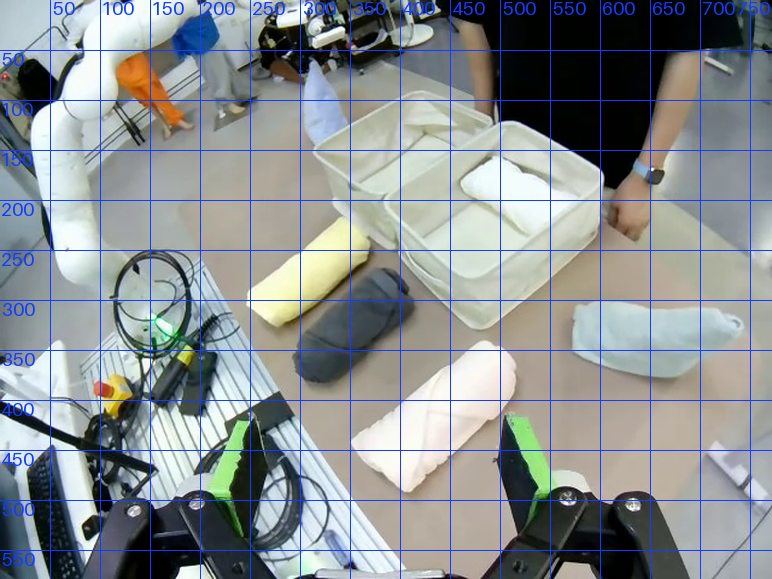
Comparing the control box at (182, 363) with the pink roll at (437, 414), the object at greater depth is the control box.
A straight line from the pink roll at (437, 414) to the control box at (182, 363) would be 26 in long.
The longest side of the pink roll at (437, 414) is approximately 9 in.
